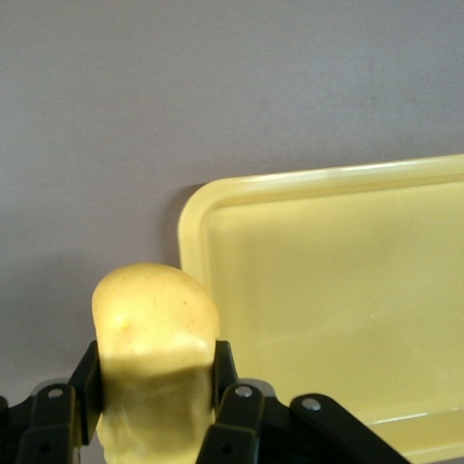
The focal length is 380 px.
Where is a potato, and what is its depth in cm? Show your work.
Location: (156, 318)
Edges: (101, 363), (212, 363)
Span in pixels = 212 − 101 = 111 px
Physical span ≈ 4.3 cm
Depth = focal length × physical span ÷ span in pixels = 380 × 4.3 ÷ 111 = 14.7 cm
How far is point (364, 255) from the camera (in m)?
0.308
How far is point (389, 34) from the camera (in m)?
0.282
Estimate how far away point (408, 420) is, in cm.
33.2
